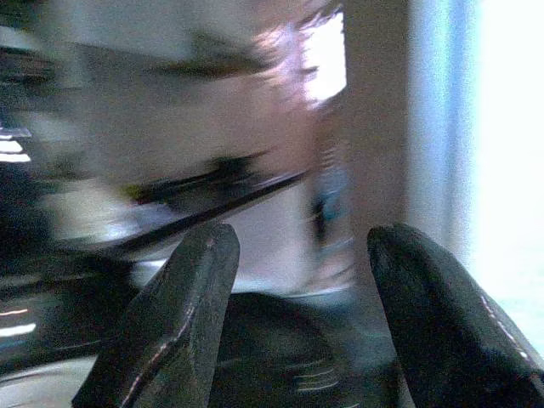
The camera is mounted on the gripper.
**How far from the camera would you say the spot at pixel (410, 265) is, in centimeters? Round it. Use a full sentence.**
Looking through the camera, the spot at pixel (410, 265) is about 8cm away.

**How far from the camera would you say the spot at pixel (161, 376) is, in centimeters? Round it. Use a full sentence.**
Looking through the camera, the spot at pixel (161, 376) is about 6cm away.

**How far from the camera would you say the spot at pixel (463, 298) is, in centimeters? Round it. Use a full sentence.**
Looking through the camera, the spot at pixel (463, 298) is about 6cm away.

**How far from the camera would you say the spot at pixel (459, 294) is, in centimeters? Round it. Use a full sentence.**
Looking through the camera, the spot at pixel (459, 294) is about 6cm away.

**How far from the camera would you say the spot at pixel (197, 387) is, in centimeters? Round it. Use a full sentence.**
Looking through the camera, the spot at pixel (197, 387) is about 7cm away.

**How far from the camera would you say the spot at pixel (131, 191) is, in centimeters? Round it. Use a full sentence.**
Looking through the camera, the spot at pixel (131, 191) is about 91cm away.

